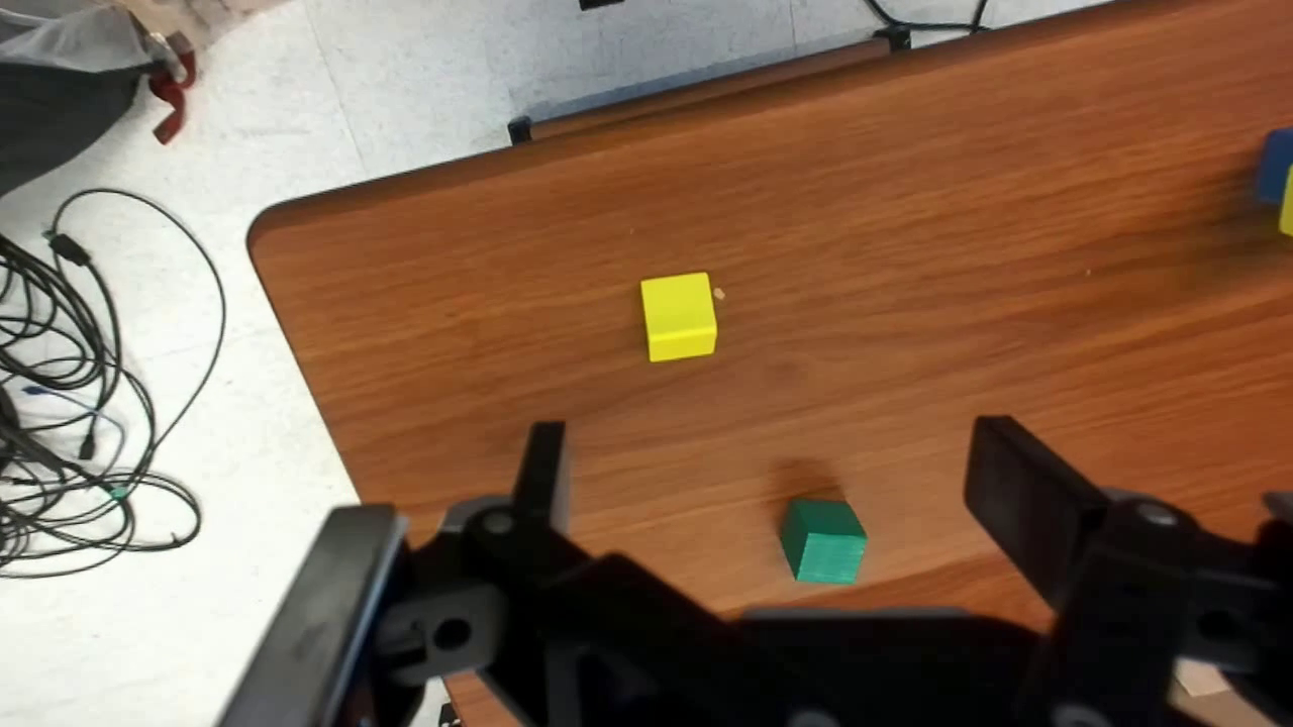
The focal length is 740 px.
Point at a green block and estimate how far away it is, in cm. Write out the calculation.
Position in the image: (823, 536)
Endpoints: (780, 538), (865, 544)
Apparent size = sqrt((865 - 780)^2 + (544 - 538)^2) = 85 px
True size ≈ 4.3 cm
Distance from the camera = focal length * true size / apparent size = 740 * 4.3 / 85 = 37.4 cm
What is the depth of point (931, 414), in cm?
37.5
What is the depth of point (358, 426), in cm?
36.4
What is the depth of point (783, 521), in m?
0.399
